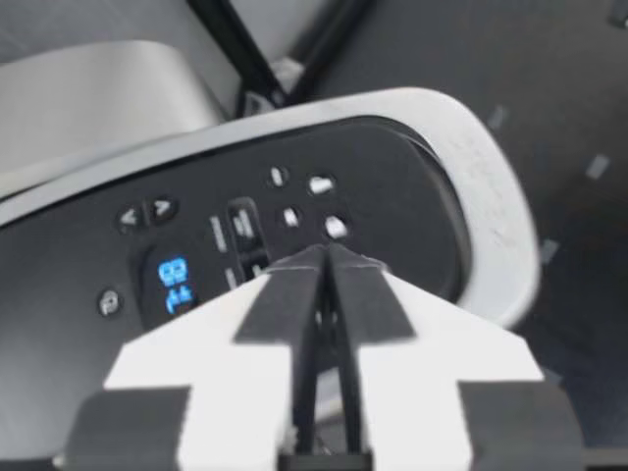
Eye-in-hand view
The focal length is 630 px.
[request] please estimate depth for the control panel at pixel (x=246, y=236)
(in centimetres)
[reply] 20.0
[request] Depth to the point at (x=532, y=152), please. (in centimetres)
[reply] 48.3
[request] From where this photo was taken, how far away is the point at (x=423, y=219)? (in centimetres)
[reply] 19.7
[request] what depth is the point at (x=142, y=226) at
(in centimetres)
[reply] 20.4
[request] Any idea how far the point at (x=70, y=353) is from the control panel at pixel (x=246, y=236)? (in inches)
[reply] 2.6
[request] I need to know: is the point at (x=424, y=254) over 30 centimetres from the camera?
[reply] No
